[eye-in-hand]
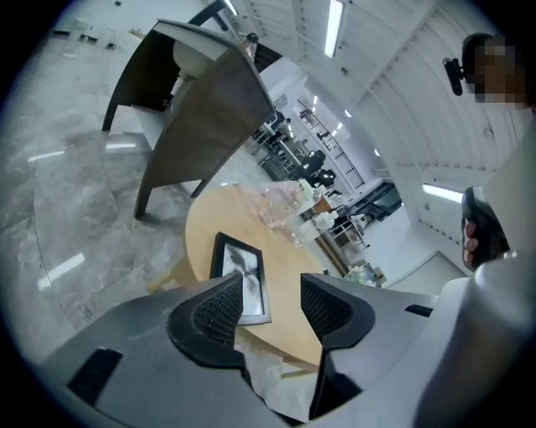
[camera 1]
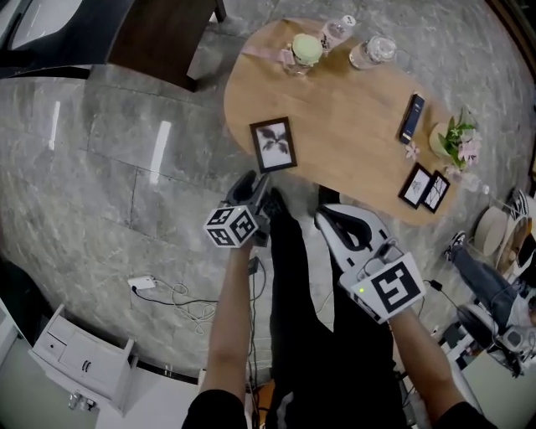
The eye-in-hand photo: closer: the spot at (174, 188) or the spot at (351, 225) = spot at (174, 188)
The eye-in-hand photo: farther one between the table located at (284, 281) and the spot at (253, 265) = table located at (284, 281)
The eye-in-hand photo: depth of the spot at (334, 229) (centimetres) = 396.7
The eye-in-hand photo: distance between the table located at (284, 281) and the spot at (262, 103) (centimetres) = 65.2
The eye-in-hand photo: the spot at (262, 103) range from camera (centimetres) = 42.9
